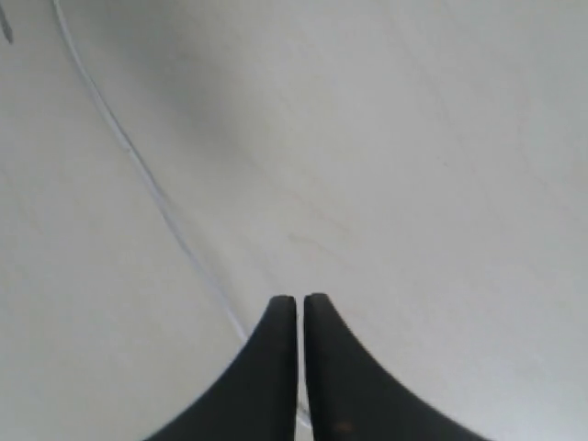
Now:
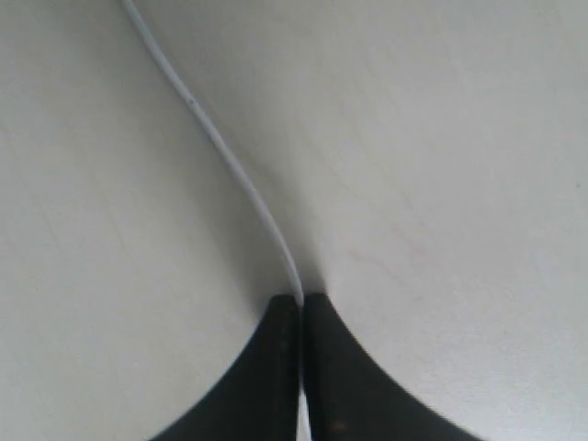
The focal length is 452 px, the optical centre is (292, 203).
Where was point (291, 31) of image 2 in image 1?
[214, 83]
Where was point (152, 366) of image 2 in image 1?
[142, 351]
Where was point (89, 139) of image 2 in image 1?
[75, 178]
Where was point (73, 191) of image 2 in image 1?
[66, 219]
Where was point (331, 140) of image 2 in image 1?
[254, 155]
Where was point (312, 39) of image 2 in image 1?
[229, 87]
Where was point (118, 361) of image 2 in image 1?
[114, 352]
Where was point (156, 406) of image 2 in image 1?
[149, 386]
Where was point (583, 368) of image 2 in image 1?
[466, 299]
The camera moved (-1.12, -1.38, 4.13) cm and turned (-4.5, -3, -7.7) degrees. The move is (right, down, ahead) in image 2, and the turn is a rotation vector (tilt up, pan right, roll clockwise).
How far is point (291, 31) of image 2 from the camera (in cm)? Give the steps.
In image 1: (214, 83)
Lens distortion: small
With the camera's turn undone = (214, 83) rotated by (4.5, 3, 7.7) degrees = (256, 37)
Disparity in x = 256 - 291 = -35 px
Pixels from centre = 256 - 292 = -36 px
Depth = (focal length × move right - pixels from centre × move ahead) / disparity = (452 × (-1.12) - (-36) × 4.13) / (-35) = (-506.24 - (-148.68)) / (-35) = -357.56 / (-35) = 10.2 cm
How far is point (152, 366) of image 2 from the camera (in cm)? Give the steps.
In image 1: (142, 351)
Lens distortion: small
With the camera's turn undone = (142, 351) rotated by (4.5, 3, 7.7) degrees = (155, 292)
Disparity in y = 292 - 366 = -74 px
Pixels from centre = 292 - 203 = 89 px
Depth = (focal length × move down - pixels from centre × move ahead) / disparity = (452 × (-1.38) - 89 × 4.13) / (-74) = (-623.76 - 367.57) / (-74) = -991.33 / (-74) = 13.4 cm
